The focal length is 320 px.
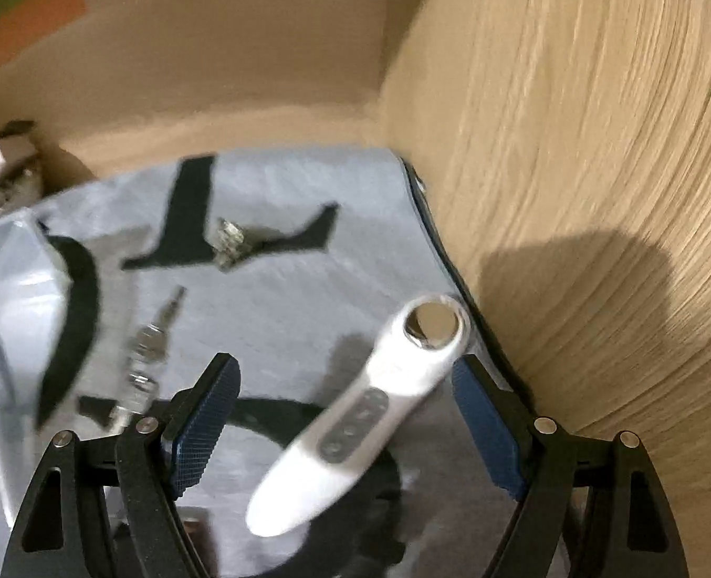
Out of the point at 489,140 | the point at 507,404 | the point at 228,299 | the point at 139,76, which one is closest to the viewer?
the point at 507,404

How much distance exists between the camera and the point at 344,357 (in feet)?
0.584

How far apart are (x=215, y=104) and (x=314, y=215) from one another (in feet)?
0.603

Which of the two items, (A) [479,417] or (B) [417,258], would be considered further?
(B) [417,258]

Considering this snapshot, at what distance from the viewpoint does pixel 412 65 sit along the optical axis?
22.2 centimetres

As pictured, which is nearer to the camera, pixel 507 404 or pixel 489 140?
pixel 507 404

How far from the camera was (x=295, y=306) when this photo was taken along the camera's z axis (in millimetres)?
198

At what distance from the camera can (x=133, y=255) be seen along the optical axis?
0.209 m

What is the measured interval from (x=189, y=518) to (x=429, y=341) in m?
0.149

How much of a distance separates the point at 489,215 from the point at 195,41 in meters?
0.313

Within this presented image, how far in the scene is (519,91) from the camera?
12.4 cm

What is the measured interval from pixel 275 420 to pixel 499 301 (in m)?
0.140

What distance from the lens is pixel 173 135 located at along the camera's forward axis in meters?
0.292

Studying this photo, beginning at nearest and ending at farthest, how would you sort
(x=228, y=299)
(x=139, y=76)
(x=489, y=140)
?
(x=489, y=140)
(x=228, y=299)
(x=139, y=76)

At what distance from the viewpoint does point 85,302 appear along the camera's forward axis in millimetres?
178

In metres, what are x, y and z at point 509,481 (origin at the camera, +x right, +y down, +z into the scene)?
(0.039, 0.048, 0.064)

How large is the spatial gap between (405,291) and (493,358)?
0.234 feet

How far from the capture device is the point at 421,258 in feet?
0.749

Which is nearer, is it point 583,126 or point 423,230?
point 583,126

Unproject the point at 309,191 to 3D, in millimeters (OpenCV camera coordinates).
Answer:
(-39, -81, 261)

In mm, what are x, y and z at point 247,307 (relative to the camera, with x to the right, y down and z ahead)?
(-67, 12, 194)

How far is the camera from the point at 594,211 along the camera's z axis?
0.101 m

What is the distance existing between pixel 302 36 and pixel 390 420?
13.23 inches
